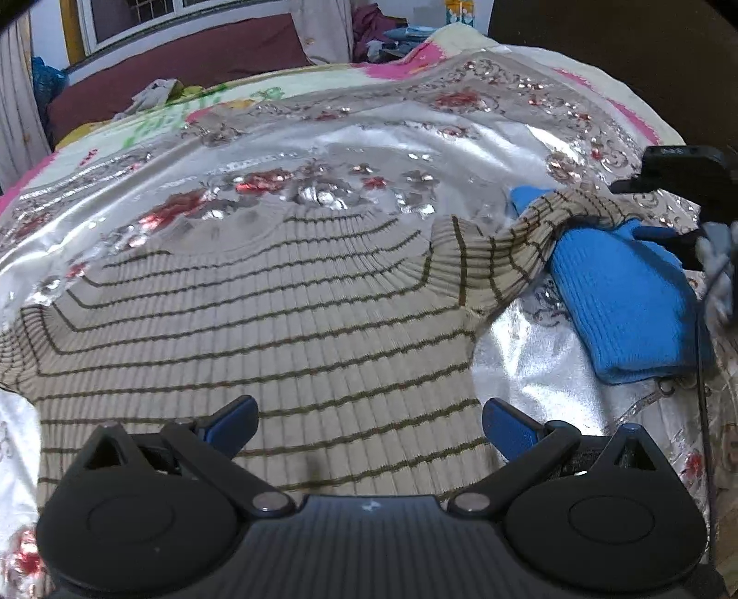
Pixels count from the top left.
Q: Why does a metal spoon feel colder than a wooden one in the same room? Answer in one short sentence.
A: Metal conducts heat away from your hand faster than wood does.
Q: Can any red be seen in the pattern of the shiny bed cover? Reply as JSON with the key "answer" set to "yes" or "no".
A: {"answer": "yes"}
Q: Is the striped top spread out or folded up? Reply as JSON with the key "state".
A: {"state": "spread out"}
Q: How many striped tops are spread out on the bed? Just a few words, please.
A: One striped top
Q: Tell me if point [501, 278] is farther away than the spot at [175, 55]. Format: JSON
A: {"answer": false}
